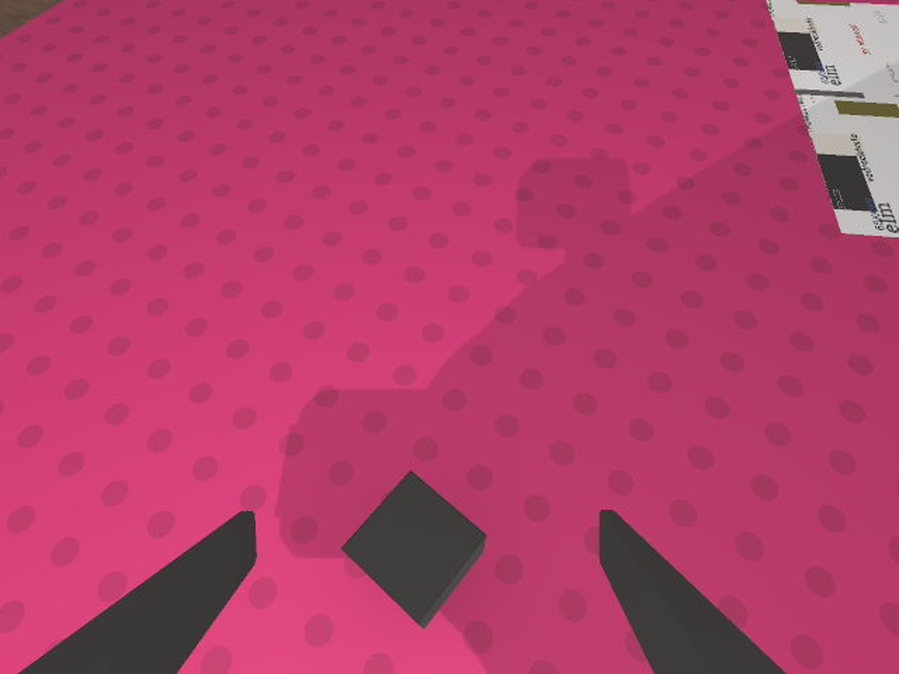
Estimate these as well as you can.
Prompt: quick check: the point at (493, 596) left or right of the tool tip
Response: For the point at (493, 596), it's right.

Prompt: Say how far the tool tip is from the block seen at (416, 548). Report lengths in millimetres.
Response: Something like 15 millimetres.

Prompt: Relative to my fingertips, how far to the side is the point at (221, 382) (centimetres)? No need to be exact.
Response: Roughly 9 centimetres left for the point at (221, 382).

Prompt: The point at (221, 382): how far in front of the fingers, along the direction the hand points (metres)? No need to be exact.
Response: Close to 0.08 metres.

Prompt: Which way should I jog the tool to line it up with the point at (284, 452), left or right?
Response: Should be left.

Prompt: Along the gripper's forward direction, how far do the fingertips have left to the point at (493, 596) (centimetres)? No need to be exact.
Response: 3 centimetres or so.

